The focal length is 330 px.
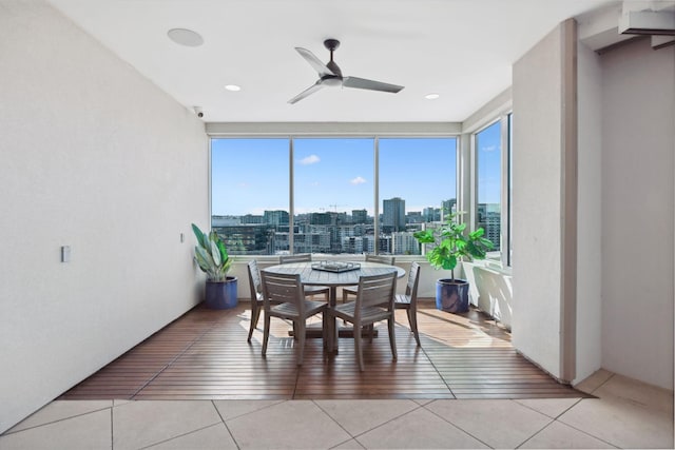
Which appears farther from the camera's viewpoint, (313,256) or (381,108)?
(313,256)

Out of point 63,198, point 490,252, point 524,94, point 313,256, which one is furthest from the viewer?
point 313,256

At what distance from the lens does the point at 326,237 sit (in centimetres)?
553

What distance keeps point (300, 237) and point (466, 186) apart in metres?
2.79

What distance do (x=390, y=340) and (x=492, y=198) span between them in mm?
2609

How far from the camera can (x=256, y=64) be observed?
3.21 meters

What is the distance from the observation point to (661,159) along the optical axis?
2.44m

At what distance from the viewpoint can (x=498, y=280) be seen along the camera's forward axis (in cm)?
407

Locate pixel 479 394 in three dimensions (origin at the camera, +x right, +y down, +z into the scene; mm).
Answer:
(1037, 1241, 2436)

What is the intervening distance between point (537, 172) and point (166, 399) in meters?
3.40

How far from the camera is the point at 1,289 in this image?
198cm

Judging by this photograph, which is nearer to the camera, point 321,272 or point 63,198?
point 63,198

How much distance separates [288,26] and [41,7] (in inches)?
64.7

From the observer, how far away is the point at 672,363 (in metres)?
2.40

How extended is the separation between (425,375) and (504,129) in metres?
3.06

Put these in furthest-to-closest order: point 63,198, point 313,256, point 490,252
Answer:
1. point 313,256
2. point 490,252
3. point 63,198

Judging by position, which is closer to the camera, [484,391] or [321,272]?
[484,391]

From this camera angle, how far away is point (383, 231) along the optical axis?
5.46 metres

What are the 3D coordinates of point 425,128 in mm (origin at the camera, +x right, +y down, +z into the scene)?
(1388, -1529, 5250)

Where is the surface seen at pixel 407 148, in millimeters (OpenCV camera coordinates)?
(1141, -1253, 5422)

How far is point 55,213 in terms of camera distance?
2.35 metres

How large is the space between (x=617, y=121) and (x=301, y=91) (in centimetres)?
302

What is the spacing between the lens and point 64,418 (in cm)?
214
